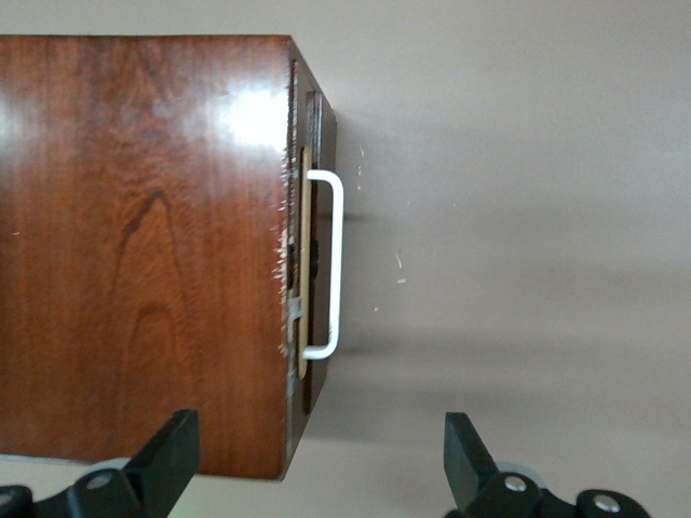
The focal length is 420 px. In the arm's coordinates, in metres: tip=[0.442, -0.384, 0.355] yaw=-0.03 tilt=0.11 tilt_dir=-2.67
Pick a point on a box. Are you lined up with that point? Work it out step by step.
Box: pixel (140, 247)
Where the gripper would land: (369, 272)
Gap right in the picture: about -0.167 m
Gap up in the picture: about 0.054 m
Picture right, in the arm's axes = (cos(yaw), sin(yaw)) = (cos(-0.03), sin(-0.03)) = (1.000, -0.030)
Picture up, in the arm's axes = (-sin(yaw), cos(yaw)) = (0.030, 1.000)
Move = gap right * picture right + gap up * picture up = -0.167 * (1.000, -0.030) + 0.054 * (0.030, 1.000) = (-0.165, 0.059) m
New position = tip + move = (0.442, -0.384) + (-0.165, 0.059) = (0.277, -0.325) m
Distance to move = sqrt((-0.165)^2 + 0.059^2) = 0.175 m
Lined up (within 0.02 m)? 0.175 >= 0.02, so no
